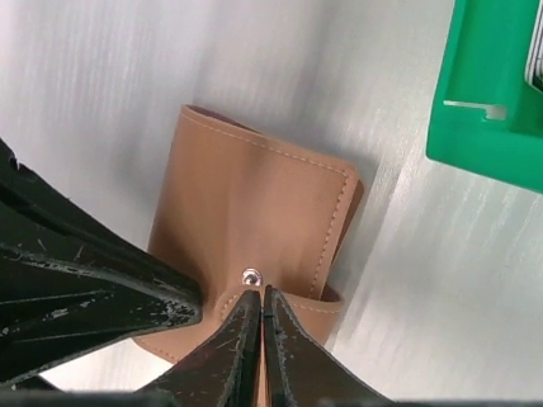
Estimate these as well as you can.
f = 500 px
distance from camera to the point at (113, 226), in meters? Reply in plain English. From the lens, the point at (113, 226) is about 0.235 m away.
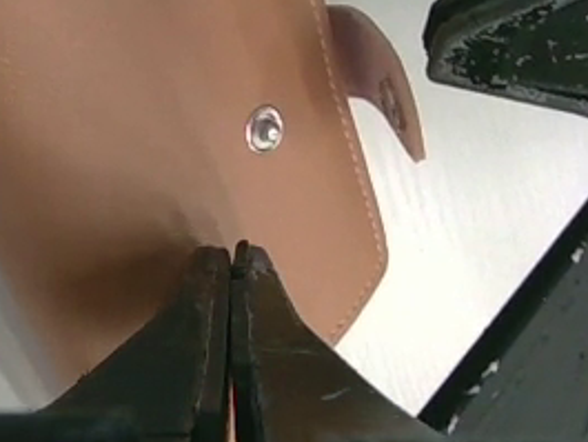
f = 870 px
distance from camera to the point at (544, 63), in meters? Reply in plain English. From the lens, the point at (544, 63) is about 0.153 m away.
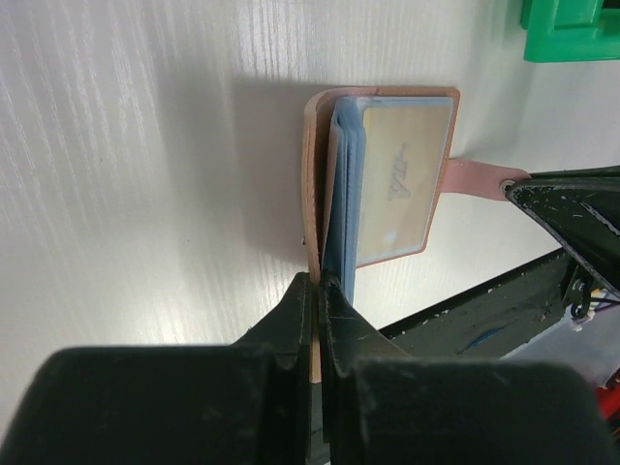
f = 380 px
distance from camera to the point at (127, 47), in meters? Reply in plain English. From the lens, the point at (127, 47) is about 0.127 m away.
